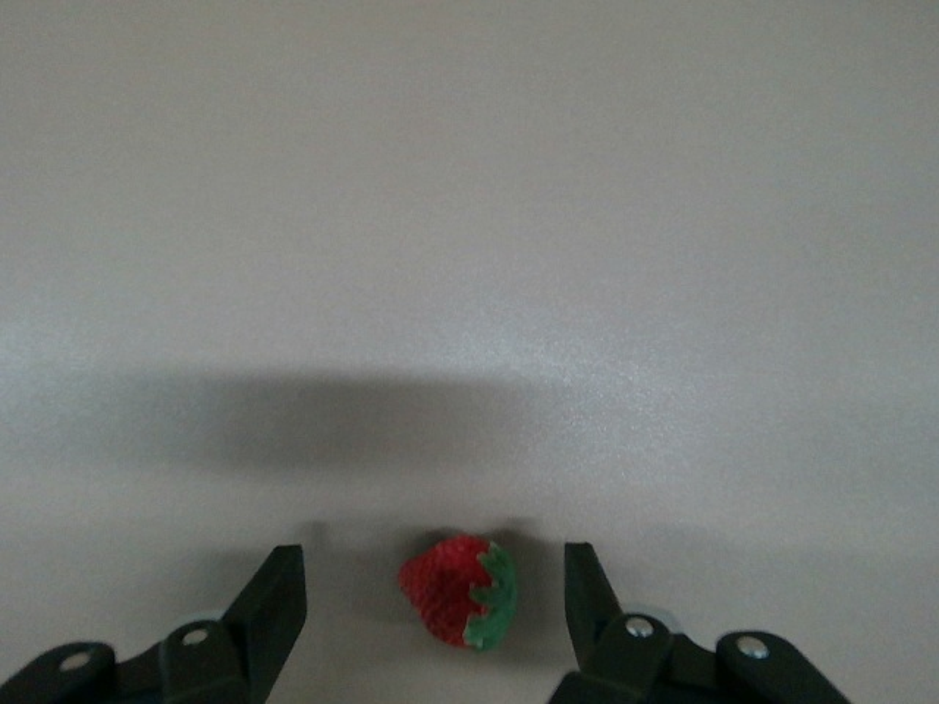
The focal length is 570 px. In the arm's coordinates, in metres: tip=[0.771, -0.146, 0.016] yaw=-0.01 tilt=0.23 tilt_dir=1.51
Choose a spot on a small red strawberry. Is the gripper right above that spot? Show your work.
Small red strawberry: pixel (458, 585)
Where the gripper would land: (437, 549)
Error right in the image: about 0.006 m
Error up in the image: about -0.009 m
Image right, in the arm's axes = (cos(yaw), sin(yaw)) = (cos(-0.01), sin(-0.01)) = (1.000, -0.010)
Image up, in the arm's axes = (-sin(yaw), cos(yaw)) = (0.010, 1.000)
Move = error right * image right + error up * image up = 0.006 * (1.000, -0.010) + (-0.009) * (0.010, 1.000) = (0.006, -0.009) m
Target = tip + move = (0.771, -0.146) + (0.006, -0.009) = (0.777, -0.155) m
Distance to move = sqrt(0.006^2 + (-0.009)^2) = 0.011 m
Lined up (within 0.02 m)? 0.011 < 0.02, so yes
